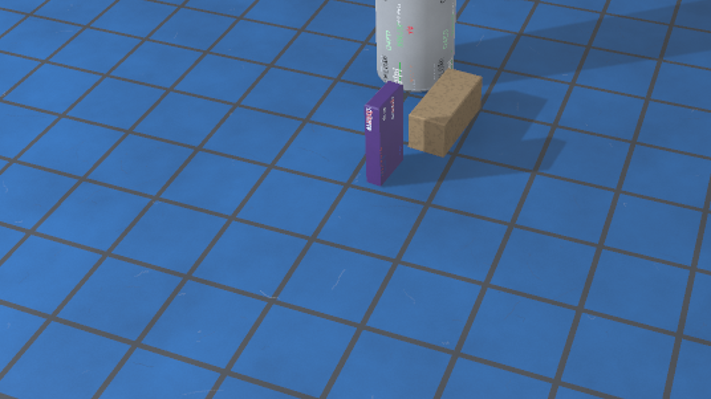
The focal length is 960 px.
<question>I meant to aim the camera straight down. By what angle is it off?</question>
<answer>Around 49°.</answer>
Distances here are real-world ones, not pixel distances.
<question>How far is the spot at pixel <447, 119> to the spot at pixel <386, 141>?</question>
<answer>Around 45mm.</answer>
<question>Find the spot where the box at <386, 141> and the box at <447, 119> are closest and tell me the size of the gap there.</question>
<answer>Around 14mm.</answer>
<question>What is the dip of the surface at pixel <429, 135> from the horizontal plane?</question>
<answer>Around 90°.</answer>
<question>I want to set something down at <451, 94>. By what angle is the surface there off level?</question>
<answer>Around 0°.</answer>
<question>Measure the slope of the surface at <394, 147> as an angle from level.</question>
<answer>Around 90°.</answer>
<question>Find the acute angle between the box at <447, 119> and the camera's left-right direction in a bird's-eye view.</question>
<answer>Around 62°.</answer>
